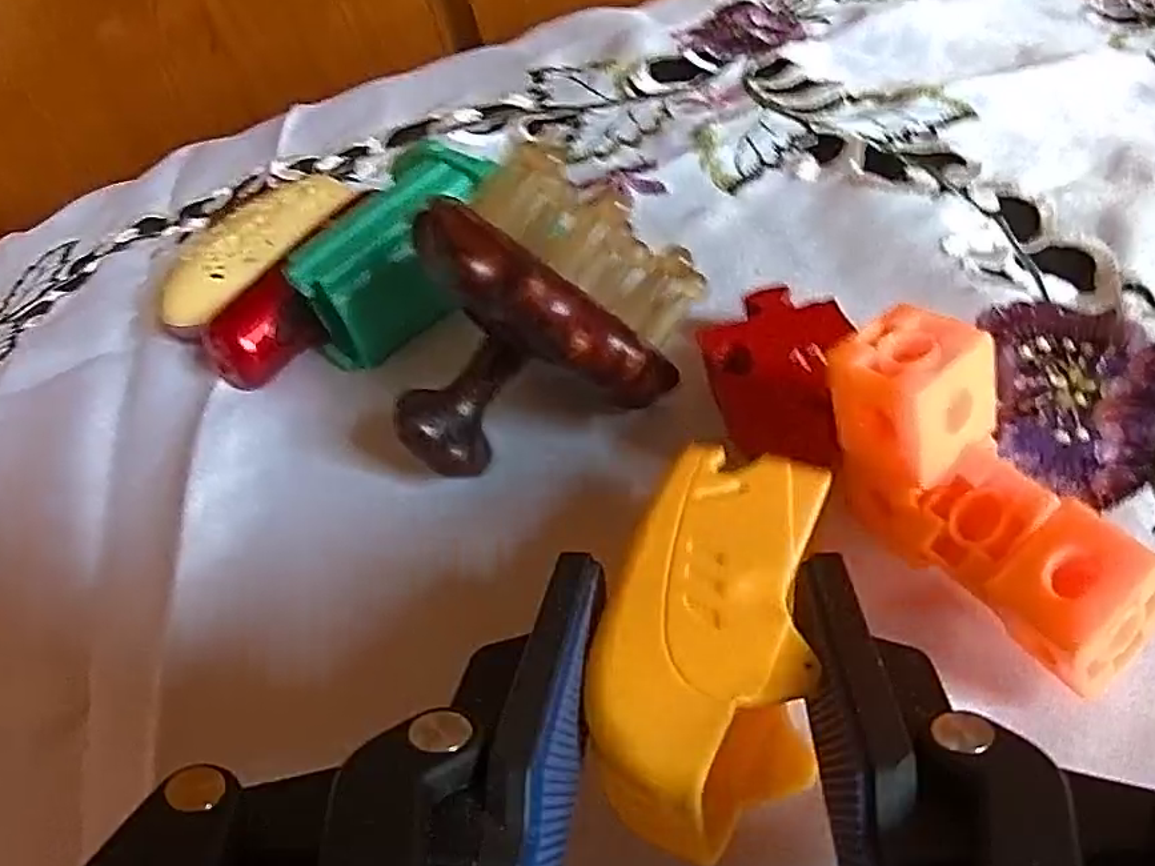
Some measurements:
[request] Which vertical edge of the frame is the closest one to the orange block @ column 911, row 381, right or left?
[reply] right
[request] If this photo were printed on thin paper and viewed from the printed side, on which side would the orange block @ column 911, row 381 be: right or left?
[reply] right
